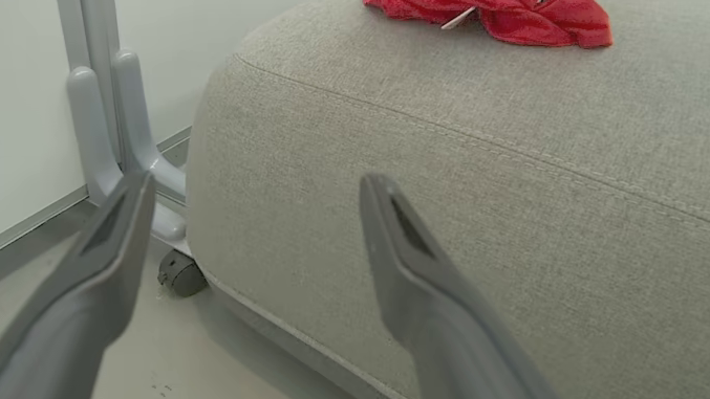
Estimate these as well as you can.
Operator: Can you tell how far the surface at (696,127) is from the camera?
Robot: 0.326 m.
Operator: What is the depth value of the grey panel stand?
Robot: 0.533 m.
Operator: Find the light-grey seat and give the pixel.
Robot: (566,199)
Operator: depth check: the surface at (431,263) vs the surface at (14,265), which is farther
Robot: The surface at (14,265).
